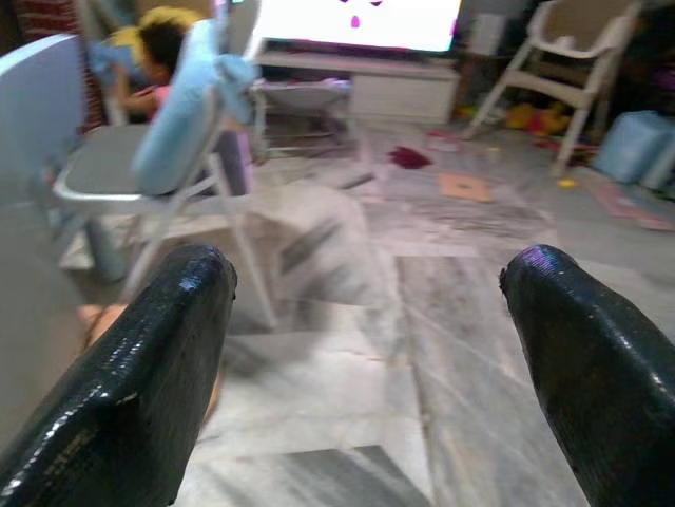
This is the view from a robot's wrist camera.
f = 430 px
depth at the point at <363, 378>	1010 millimetres
distance the point at <349, 300> to the point at <267, 398>	382 millimetres
distance from the point at <282, 275> to the point at <335, 404>	450 millimetres
depth reading for the point at <349, 300>	1218 millimetres
